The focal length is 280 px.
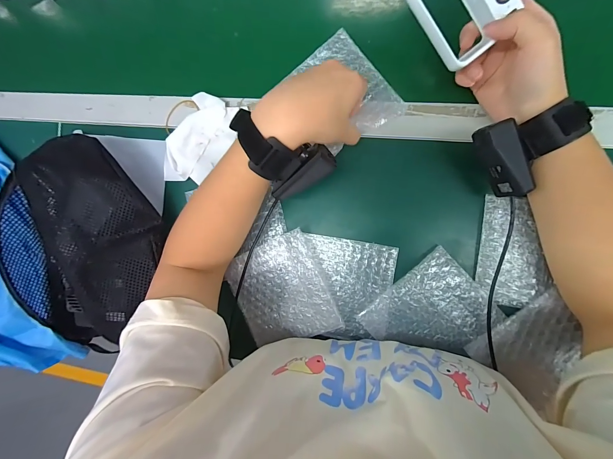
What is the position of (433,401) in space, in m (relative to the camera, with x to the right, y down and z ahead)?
(0.100, 0.135, 0.223)

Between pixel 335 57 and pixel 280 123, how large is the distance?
16.1cm

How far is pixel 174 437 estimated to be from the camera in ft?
0.625

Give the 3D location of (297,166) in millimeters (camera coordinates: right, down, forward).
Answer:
(-9, -61, 273)

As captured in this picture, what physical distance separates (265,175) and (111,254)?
232 millimetres

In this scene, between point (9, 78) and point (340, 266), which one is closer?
point (340, 266)

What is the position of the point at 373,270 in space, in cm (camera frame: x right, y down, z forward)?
(7.9, 4.9, 33.3)

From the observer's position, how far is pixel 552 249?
10.76 inches

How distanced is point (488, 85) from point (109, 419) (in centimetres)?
43.2

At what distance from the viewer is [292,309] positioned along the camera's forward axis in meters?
0.342

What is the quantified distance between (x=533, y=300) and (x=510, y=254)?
0.169 feet

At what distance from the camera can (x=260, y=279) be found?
1.138ft

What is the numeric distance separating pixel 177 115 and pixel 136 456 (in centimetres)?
36.4

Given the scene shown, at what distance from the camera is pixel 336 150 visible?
1.045 ft

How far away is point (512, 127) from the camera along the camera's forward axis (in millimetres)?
250

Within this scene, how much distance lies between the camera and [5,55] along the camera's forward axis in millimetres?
676

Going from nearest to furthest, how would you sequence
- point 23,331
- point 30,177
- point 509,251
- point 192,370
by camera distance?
point 192,370 < point 509,251 < point 30,177 < point 23,331

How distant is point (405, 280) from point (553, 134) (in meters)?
0.188

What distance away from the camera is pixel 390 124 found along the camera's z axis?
0.320m

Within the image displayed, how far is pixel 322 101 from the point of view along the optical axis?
0.800 ft

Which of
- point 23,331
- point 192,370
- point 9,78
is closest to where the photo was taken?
point 192,370

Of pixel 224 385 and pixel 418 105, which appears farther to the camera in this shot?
pixel 418 105

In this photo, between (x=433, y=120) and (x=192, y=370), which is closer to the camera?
(x=192, y=370)
